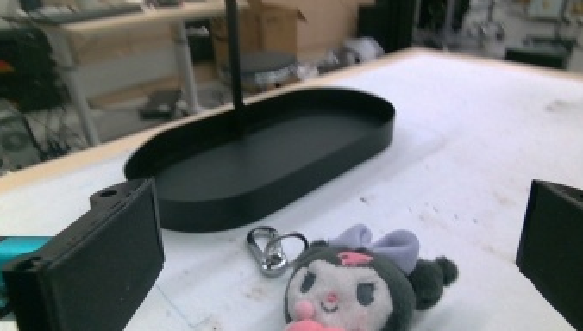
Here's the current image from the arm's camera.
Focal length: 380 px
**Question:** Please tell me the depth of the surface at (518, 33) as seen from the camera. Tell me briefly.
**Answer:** Depth: 3.89 m.

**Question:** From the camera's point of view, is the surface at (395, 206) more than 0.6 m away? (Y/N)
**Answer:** N

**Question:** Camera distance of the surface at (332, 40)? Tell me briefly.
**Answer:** Looks like 3.36 m.

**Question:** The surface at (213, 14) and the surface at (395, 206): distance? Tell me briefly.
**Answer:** 1.50 m

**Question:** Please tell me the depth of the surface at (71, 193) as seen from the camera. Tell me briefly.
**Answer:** 0.35 m or so.

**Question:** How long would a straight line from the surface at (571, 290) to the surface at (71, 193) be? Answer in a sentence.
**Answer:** I'd say 0.38 m.

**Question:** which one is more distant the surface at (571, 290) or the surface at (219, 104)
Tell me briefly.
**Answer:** the surface at (219, 104)

